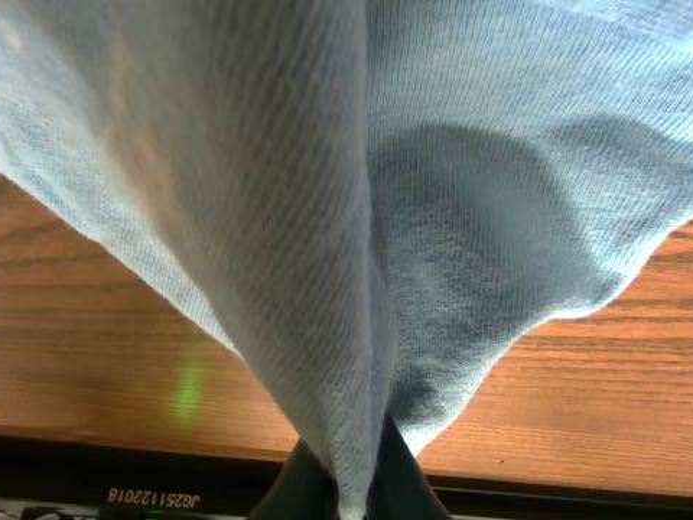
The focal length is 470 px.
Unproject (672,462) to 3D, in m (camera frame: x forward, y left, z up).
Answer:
(0.215, -0.153, -0.096)

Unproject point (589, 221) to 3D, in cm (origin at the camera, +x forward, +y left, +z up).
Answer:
(9.1, -4.8, 0.8)

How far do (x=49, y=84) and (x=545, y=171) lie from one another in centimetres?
8.7

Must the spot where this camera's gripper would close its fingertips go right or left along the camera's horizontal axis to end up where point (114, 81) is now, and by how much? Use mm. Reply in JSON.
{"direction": "left", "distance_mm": 36}

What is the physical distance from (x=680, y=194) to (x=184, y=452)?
0.824 feet

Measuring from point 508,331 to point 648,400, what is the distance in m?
0.090

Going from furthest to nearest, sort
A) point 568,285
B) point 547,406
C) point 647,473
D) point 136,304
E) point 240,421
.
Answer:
1. point 647,473
2. point 240,421
3. point 547,406
4. point 136,304
5. point 568,285

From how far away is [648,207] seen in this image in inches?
3.45

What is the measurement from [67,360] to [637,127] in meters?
0.184

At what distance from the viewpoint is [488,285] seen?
10.5cm

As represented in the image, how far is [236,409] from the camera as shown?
0.644ft

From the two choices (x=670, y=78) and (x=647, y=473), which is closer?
(x=670, y=78)

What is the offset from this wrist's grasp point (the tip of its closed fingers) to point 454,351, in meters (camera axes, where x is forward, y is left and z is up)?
(0.023, -0.026, 0.011)

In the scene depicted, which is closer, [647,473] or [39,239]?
[39,239]

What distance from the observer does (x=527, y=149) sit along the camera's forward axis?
3.28 inches

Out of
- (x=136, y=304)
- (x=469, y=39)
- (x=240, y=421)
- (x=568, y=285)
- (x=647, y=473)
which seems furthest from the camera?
(x=647, y=473)

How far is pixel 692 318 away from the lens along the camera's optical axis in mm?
122

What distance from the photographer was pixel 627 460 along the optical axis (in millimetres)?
216

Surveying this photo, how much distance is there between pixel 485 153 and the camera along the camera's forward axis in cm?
8.5

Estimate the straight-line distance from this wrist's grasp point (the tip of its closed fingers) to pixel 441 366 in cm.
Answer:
3.6

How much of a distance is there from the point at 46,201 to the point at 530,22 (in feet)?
0.321

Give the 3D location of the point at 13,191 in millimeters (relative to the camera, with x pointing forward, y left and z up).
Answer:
(102, 72, 15)

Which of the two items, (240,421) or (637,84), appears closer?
(637,84)

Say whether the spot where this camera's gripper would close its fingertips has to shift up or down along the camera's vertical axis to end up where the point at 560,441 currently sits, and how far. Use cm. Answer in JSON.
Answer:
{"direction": "down", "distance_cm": 4.5}

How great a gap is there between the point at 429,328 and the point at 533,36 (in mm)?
67

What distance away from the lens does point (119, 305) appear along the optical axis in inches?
5.37

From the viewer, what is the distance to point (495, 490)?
26.0 cm
